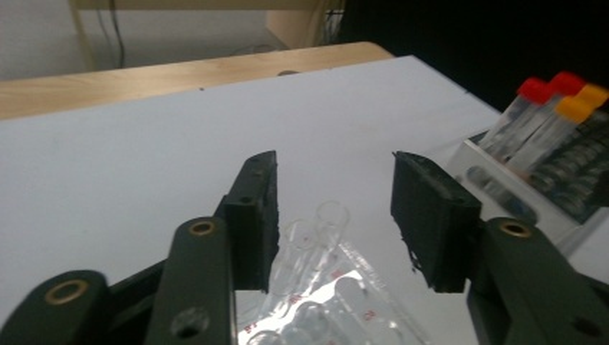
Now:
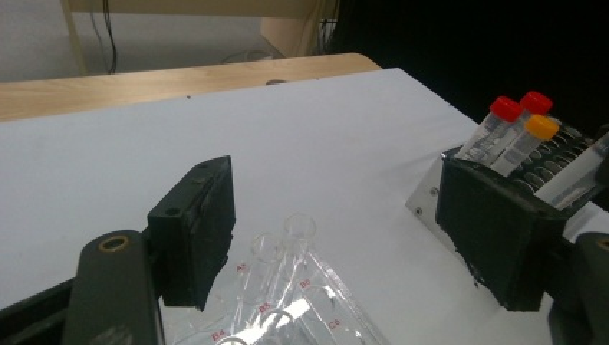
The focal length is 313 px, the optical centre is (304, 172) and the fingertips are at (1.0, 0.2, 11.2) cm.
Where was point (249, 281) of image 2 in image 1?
[280, 270]
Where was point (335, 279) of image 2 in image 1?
[367, 270]
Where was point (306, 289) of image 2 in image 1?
[337, 280]
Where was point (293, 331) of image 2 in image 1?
[323, 323]
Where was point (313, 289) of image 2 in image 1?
[344, 280]
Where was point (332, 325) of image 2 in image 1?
[367, 316]
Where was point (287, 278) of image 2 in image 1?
[315, 268]
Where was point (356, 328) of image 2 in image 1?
[392, 319]
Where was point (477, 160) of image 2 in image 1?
[501, 146]
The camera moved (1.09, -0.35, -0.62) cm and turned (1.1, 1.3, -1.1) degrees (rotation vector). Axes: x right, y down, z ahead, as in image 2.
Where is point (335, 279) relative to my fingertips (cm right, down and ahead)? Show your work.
Match in image 1: (367, 270)
Lens distortion: small
Without the rotation = (367, 270) rotated by (-1.1, -1.3, 1.1) degrees = (358, 277)
Shift in x = 358 - 335 = 23 px
Pixels from centre = 358 - 304 = 54 px
Depth = (focal length * move right - pixels from centre * move ahead) / shift = (313 * 1.09 - 54 * (-0.62)) / 23 = (341.17 - (-33.48)) / 23 = 374.65 / 23 = 16.3 cm
Right of the camera = (x - centre x) * depth / focal length = (335 - 304) * 16.3 / 313 = 1.6 cm
Down from the camera = (y - centre y) * depth / focal length = (279 - 172) * 16.3 / 313 = 5.6 cm
Offset = (right, down, depth) - fingertips = (1.6, 5.6, 16.3) - (1.0, 0.2, 11.2) = (0.6, 5.4, 5.1) cm
Between the fingers? no
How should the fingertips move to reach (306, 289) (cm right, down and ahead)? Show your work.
Match in image 1: (337, 280)
Lens distortion: small
Without the rotation = (337, 280) rotated by (-1.1, -1.3, 1.1) degrees = (328, 287)
Shift in x = 328 - 306 = 22 px
Pixels from centre = 328 - 304 = 24 px
Depth = (focal length * move right - pixels from centre * move ahead) / shift = (313 * 1.09 - 24 * (-0.62)) / 22 = (341.17 - (-14.88)) / 22 = 356.05 / 22 = 16.2 cm
Right of the camera = (x - centre x) * depth / focal length = (306 - 304) * 16.2 / 313 = 0.1 cm
Down from the camera = (y - centre y) * depth / focal length = (289 - 172) * 16.2 / 313 = 6.1 cm
Offset = (right, down, depth) - fingertips = (0.1, 6.1, 16.2) - (1.0, 0.2, 11.2) = (-0.9, 5.9, 5.0) cm
Between the fingers? no
